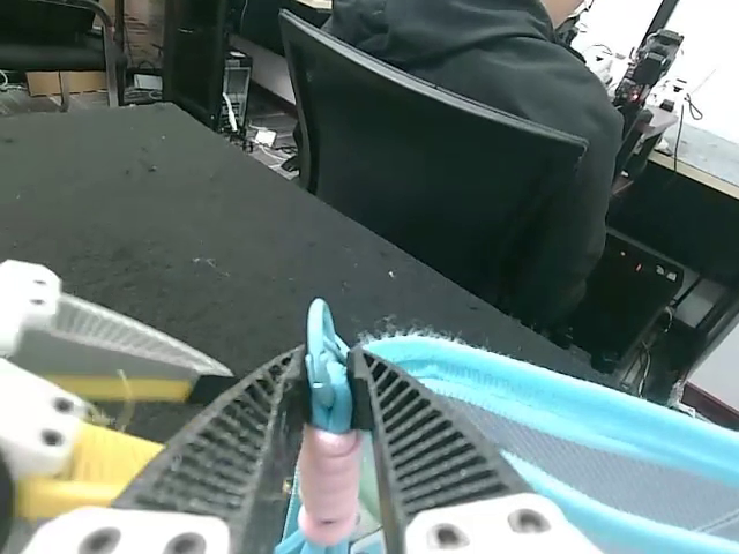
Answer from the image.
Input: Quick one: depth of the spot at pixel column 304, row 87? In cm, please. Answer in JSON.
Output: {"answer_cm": 62.5}
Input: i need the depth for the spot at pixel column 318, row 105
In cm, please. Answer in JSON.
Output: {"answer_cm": 62.0}
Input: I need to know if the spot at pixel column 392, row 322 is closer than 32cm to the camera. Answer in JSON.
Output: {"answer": false}
